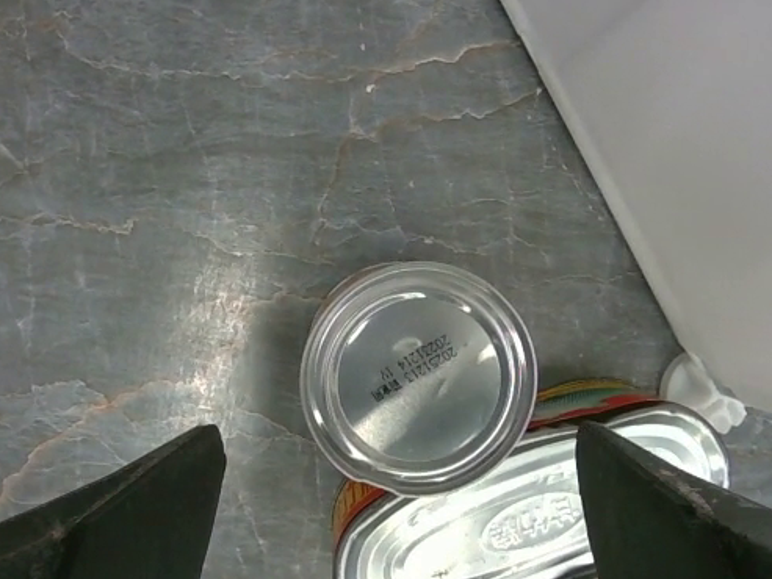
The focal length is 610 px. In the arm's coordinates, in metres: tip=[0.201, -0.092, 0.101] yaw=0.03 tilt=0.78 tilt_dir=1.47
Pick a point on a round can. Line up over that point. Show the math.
Round can: pixel (420, 379)
Where the gripper would land: (388, 426)
Gap right in the image ~ 0.009 m
Gap up in the image ~ 0.013 m
Image right, in the arm's axes = (cos(yaw), sin(yaw)) = (cos(0.03), sin(0.03)) = (1.000, 0.030)
Image up, in the arm's axes = (-sin(yaw), cos(yaw)) = (-0.030, 1.000)
Move = gap right * image right + gap up * image up = 0.009 * (1.000, 0.030) + 0.013 * (-0.030, 1.000) = (0.009, 0.013) m
Goal = tip + move = (0.201, -0.092) + (0.009, 0.013) = (0.210, -0.079) m
Distance to move = sqrt(0.009**2 + 0.013**2) = 0.016 m
Lined up to begin with (within 0.02 m)? 0.016 < 0.02, so yes
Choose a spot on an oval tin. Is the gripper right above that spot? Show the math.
Oval tin: pixel (522, 535)
Where the gripper would land: (388, 426)
Gap right in the image ~ 0.050 m
Gap up in the image ~ -0.048 m
Image right, in the arm's axes = (cos(yaw), sin(yaw)) = (cos(0.03), sin(0.03)) = (1.000, 0.030)
Image up, in the arm's axes = (-sin(yaw), cos(yaw)) = (-0.030, 1.000)
Move = gap right * image right + gap up * image up = 0.050 * (1.000, 0.030) + (-0.048) * (-0.030, 1.000) = (0.051, -0.046) m
Goal = tip + move = (0.201, -0.092) + (0.051, -0.046) = (0.252, -0.138) m
Distance to move = sqrt(0.051**2 + (-0.046)**2) = 0.069 m
Lined up (within 0.02 m)? 0.069 >= 0.02, so no
